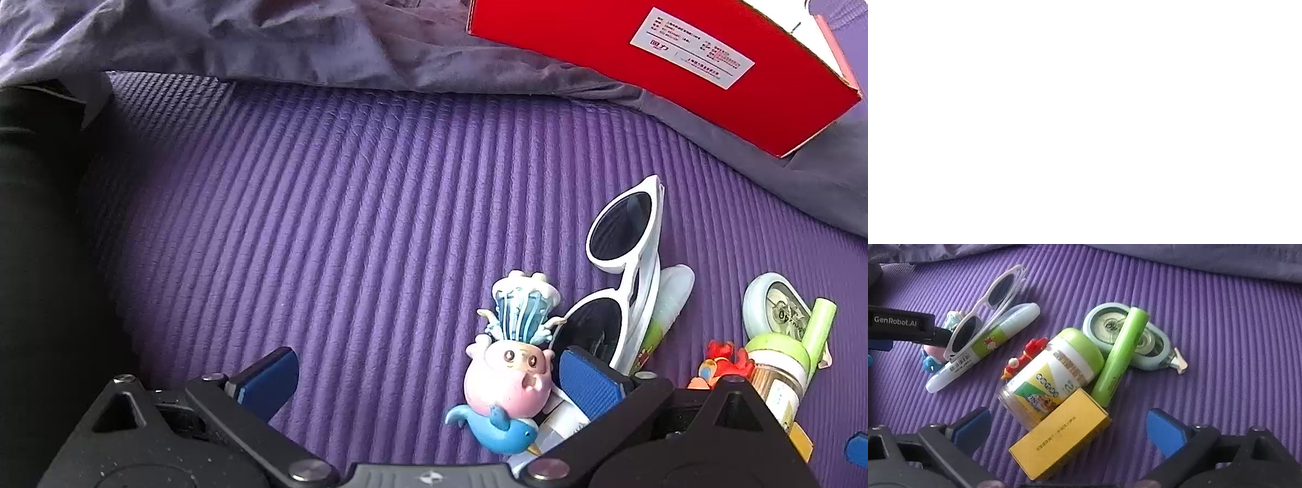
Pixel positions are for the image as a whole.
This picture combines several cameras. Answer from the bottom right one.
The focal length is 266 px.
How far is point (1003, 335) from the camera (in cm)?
25.2
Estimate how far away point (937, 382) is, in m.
0.242
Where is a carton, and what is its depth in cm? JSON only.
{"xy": [1058, 437], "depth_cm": 17.6}
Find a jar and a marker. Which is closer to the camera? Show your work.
Jar: at (1055, 373), depth ≈ 18.9 cm
Marker: at (982, 352), depth ≈ 24.9 cm
Compare the depths: 18.9 < 24.9
Closer: jar
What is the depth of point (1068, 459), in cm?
18.4
